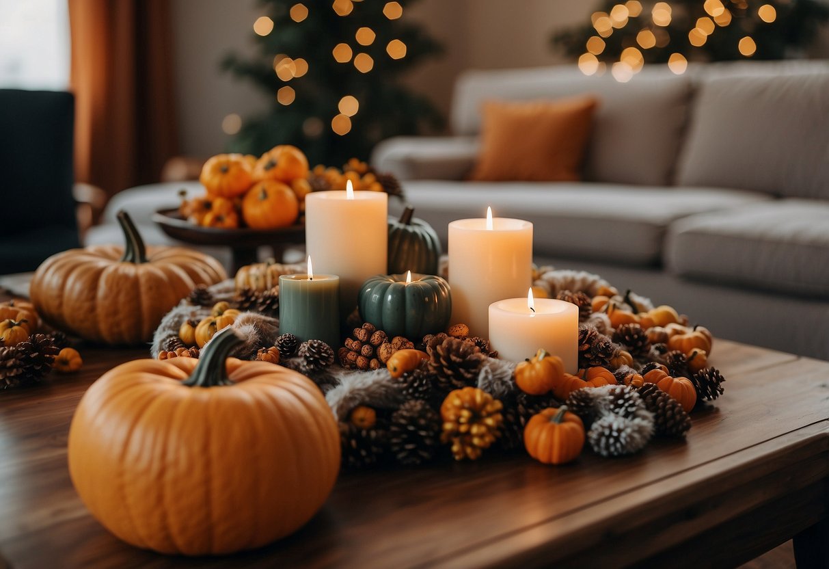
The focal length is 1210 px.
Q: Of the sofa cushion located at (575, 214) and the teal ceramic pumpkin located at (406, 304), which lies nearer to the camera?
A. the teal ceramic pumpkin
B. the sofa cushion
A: A.
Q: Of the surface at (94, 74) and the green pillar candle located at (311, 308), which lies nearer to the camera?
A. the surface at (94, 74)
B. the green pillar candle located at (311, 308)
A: B.
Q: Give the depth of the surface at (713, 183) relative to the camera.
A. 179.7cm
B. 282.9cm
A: B.
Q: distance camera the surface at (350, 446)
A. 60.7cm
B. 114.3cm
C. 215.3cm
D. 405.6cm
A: B.
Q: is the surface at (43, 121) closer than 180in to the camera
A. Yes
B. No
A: A.
